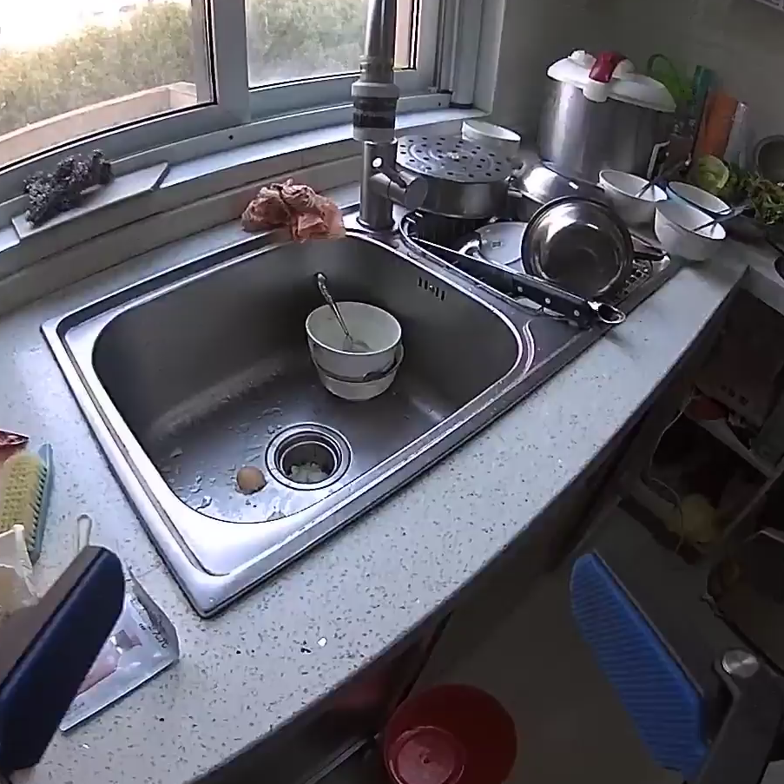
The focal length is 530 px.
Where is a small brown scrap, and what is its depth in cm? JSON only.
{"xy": [249, 479], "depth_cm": 64.0}
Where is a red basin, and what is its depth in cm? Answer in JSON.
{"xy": [449, 745], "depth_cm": 82.9}
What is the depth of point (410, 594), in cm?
33.4
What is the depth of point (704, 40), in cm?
90.2
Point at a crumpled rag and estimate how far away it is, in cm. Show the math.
Pixel: (292, 208)
Edge pixels: (250, 201), (343, 221)
Size in the image = √((343 - 250)² + (221 - 201)²) = 95 px
Real size ≈ 12.9 cm
Distance from the camera = focal length × real size / size in the image = 530 × 12.9 / 95 = 72.0 cm
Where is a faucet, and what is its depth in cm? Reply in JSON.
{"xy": [378, 95], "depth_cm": 41.8}
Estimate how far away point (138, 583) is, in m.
0.32
